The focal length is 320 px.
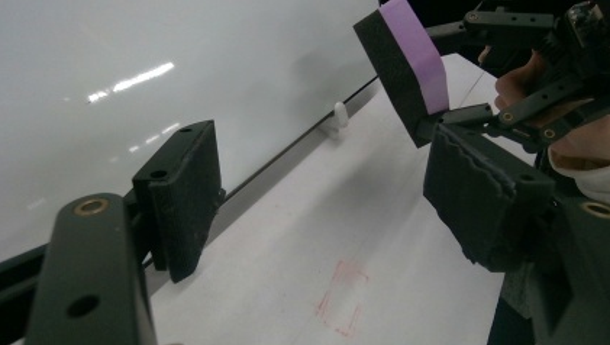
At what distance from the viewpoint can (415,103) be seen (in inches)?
6.65

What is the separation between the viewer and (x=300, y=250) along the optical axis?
0.725 ft

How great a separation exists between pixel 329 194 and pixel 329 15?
143 millimetres

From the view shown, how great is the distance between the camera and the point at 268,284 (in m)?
0.201

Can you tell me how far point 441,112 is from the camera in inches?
7.25

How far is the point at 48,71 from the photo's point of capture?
12.1 cm

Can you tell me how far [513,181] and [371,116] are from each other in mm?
262

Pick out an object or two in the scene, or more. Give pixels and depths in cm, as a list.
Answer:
- small white peg [339, 113]: 26.8 cm

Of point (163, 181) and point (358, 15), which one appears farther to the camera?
point (358, 15)

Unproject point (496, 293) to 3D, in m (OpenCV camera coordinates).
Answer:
(0.153, 0.097, 0.249)

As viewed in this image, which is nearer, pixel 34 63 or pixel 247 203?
pixel 34 63

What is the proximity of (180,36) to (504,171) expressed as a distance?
15.5 centimetres

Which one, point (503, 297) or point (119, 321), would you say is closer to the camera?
point (119, 321)

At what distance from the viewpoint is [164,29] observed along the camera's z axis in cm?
15.2

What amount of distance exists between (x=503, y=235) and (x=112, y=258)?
0.087 meters

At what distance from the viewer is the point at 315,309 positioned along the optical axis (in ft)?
0.657

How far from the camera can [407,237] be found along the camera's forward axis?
25.5cm

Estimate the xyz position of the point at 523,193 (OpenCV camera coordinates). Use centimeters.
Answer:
(5.1, 0.5, 7.3)
